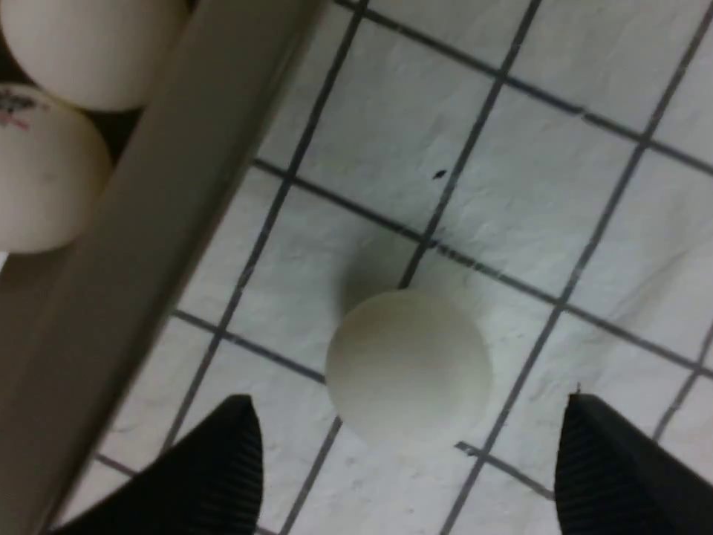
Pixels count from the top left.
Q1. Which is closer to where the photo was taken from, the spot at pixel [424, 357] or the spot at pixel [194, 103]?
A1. the spot at pixel [194, 103]

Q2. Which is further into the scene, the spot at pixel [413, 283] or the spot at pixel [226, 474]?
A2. the spot at pixel [413, 283]

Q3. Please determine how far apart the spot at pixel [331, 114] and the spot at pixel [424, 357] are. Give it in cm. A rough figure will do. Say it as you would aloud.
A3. seven centimetres

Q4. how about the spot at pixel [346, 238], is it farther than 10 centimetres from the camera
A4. yes

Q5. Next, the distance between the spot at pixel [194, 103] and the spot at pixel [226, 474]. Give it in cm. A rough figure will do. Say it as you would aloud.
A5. five centimetres

